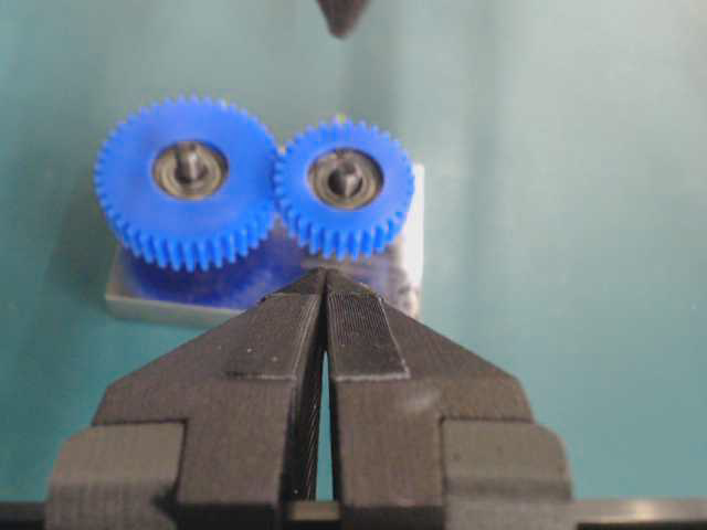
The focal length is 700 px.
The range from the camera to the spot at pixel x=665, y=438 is 33.3cm.
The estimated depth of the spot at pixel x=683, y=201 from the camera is 40.5cm.
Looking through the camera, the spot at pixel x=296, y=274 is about 33.7cm away.
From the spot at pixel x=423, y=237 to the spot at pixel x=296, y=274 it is 7.8cm.
